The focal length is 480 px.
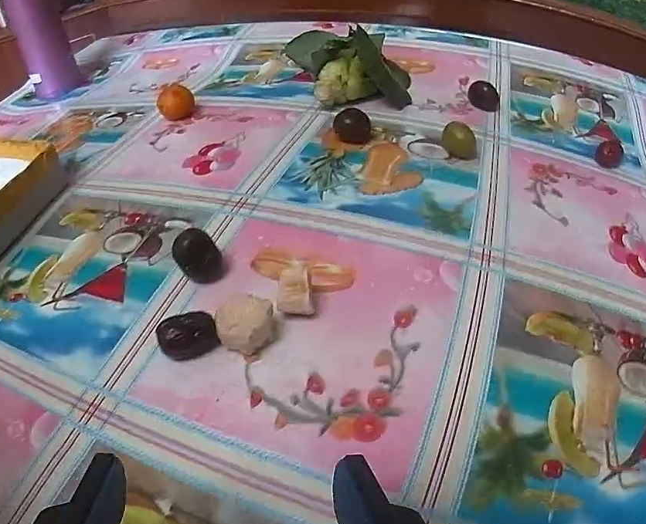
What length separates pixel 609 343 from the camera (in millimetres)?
200

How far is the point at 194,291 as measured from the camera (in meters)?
0.229

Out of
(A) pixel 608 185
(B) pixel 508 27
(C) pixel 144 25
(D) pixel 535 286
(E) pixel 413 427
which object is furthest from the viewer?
(C) pixel 144 25

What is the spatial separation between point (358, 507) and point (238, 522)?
7.5cm

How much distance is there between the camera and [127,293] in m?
0.230

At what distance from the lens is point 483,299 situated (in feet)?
0.727

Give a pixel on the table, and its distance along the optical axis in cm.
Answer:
[574,228], 26.3 cm

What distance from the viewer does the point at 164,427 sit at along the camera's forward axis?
17.3 centimetres

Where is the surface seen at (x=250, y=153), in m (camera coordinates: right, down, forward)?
(-0.048, -0.078, 0.328)

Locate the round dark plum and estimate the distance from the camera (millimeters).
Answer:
[198,255], 223 millimeters

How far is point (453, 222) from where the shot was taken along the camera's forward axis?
0.870 feet

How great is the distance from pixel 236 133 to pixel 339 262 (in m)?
0.167

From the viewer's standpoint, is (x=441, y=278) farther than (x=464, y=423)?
Yes

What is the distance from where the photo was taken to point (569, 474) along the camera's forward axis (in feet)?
0.507

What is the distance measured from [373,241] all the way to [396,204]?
3.9cm

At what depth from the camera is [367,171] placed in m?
0.305

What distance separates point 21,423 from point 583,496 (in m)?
0.241

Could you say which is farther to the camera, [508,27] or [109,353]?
[508,27]

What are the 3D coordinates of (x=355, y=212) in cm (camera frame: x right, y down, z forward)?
(1.9, -2.8, 27.1)
